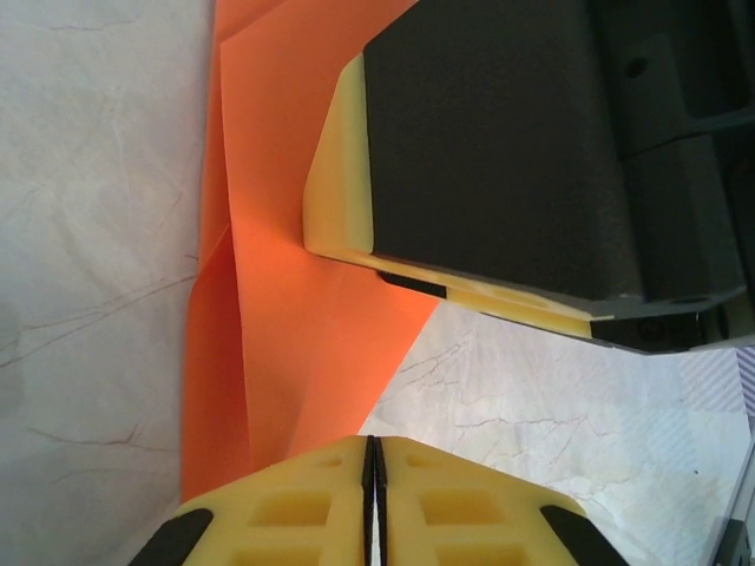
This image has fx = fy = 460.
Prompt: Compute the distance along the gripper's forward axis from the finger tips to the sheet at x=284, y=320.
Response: Still 28 millimeters.

